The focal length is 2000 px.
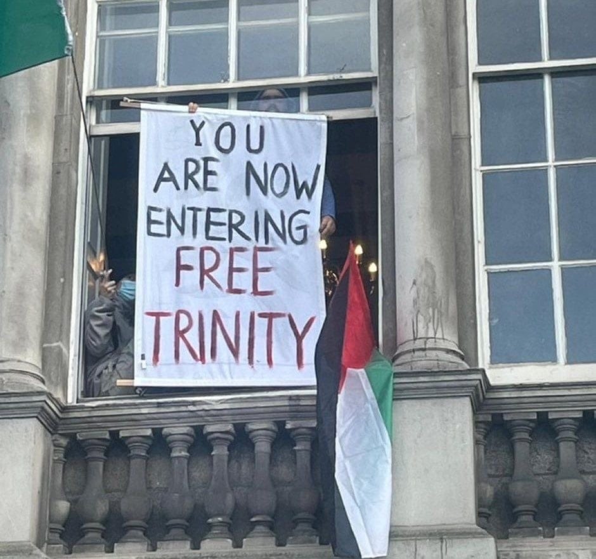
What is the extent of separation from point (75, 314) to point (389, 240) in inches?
93.0

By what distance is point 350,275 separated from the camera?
44.4 ft

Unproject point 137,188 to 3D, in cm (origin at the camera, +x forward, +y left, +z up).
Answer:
(1602, 129, 73)

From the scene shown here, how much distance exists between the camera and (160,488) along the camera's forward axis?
13.8m

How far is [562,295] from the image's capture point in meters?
14.1

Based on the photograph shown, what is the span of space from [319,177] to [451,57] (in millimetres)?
1313

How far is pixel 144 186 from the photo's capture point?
580 inches

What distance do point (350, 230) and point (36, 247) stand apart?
324 cm

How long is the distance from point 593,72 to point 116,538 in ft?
15.9

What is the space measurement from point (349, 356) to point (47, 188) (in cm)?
271

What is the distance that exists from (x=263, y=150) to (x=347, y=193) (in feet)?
6.56

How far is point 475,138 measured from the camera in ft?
47.9

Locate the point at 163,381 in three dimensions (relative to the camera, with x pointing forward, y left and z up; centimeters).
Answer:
(1420, 95, -72)

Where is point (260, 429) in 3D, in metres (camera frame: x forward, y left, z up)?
(13.69, 0.26, -1.03)

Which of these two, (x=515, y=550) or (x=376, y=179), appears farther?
(x=376, y=179)

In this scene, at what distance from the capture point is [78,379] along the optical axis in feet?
47.3

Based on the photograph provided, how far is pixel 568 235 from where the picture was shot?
14281 mm

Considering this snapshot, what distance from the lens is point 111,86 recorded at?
607 inches

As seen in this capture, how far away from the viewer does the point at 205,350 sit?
14297 millimetres
